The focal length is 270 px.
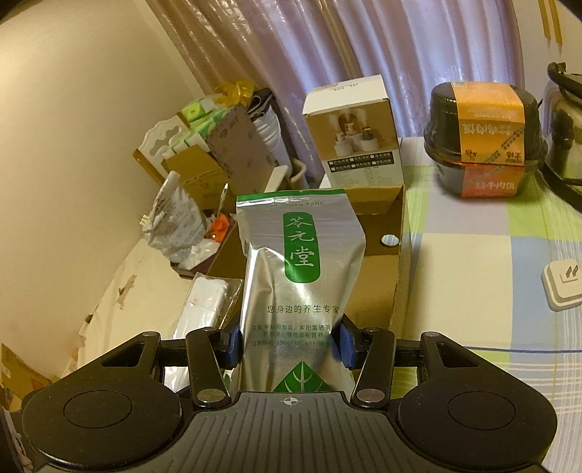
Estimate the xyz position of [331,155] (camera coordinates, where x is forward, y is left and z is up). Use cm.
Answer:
(41.3, -6.7, 15.6)

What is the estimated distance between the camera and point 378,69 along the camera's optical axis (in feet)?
3.48

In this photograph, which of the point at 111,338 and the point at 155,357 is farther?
the point at 111,338

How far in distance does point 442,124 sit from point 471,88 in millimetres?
76

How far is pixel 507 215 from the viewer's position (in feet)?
1.05

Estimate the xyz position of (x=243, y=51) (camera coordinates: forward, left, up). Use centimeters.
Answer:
(118.4, 25.6, 111.2)

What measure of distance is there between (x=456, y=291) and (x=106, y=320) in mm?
1361

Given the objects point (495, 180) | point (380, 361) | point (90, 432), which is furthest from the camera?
point (495, 180)

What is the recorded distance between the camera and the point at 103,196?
46.19 inches

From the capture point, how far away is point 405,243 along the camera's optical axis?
0.854 ft

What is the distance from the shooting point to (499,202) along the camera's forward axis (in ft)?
1.11

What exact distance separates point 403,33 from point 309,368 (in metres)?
1.40

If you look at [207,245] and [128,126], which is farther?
[128,126]

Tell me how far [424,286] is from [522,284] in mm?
144

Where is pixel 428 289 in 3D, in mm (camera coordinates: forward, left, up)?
(321, -180, -48)

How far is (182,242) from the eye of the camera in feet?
3.22

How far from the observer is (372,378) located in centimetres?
6.5

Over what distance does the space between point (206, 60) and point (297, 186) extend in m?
1.01

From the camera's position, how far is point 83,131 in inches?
39.42

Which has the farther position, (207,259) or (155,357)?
(207,259)

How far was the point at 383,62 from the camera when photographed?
1022 mm

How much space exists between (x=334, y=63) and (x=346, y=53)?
0.09 meters

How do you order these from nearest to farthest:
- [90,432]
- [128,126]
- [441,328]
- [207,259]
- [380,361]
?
1. [90,432]
2. [380,361]
3. [441,328]
4. [207,259]
5. [128,126]
